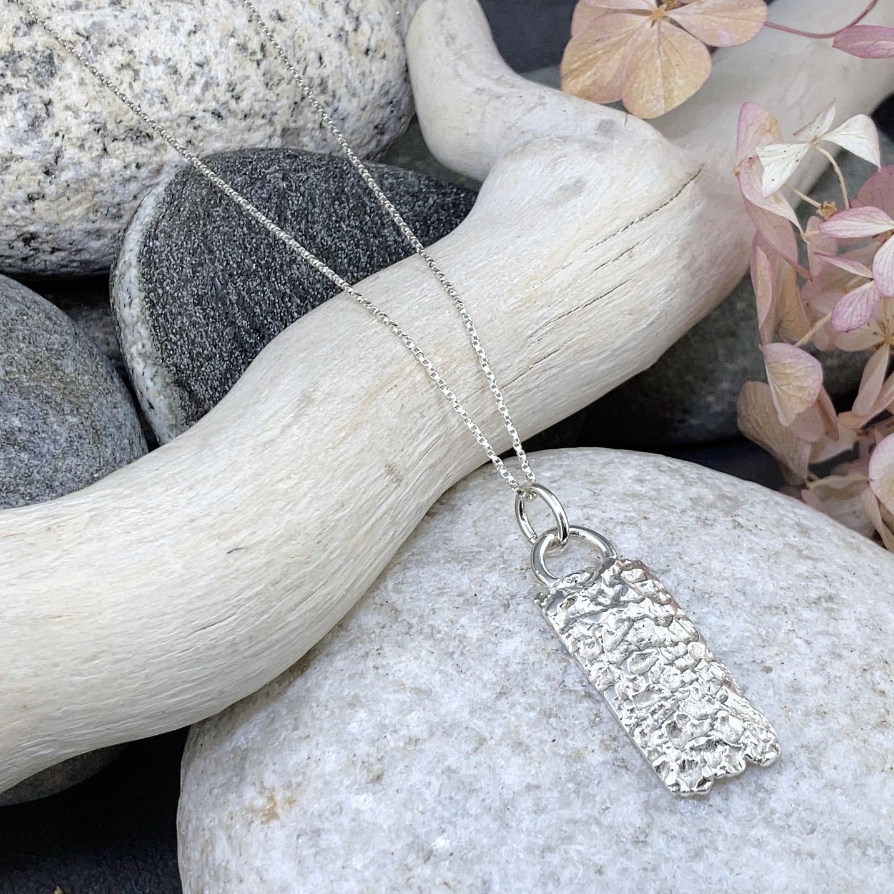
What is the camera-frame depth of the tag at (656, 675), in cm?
10.8
